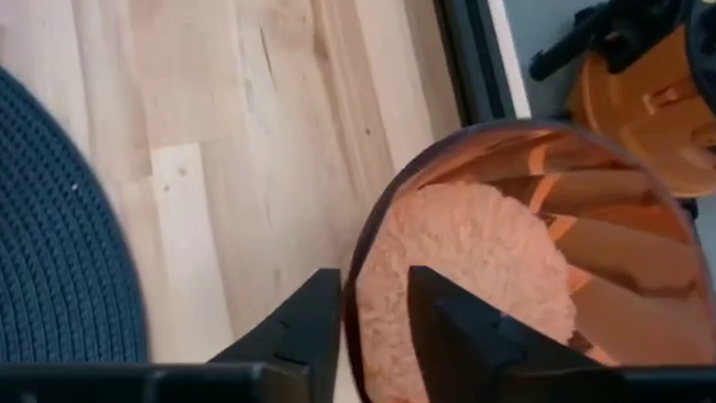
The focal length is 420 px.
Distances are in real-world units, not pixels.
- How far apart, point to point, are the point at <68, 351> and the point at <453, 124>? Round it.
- I'd say 21 cm.
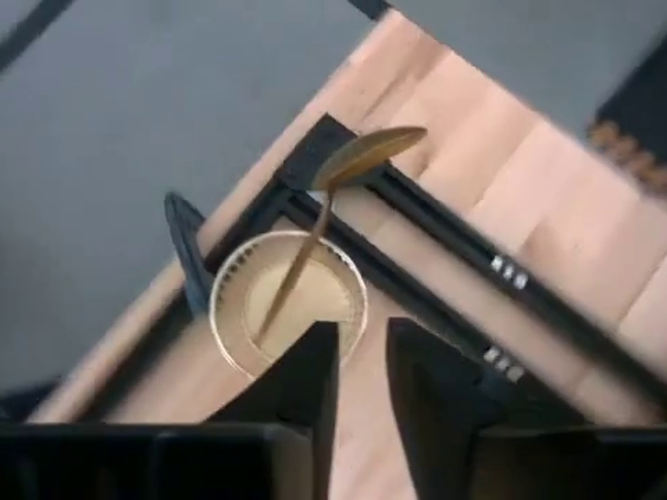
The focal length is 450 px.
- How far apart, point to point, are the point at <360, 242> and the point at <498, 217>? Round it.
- I'd say 11 cm.
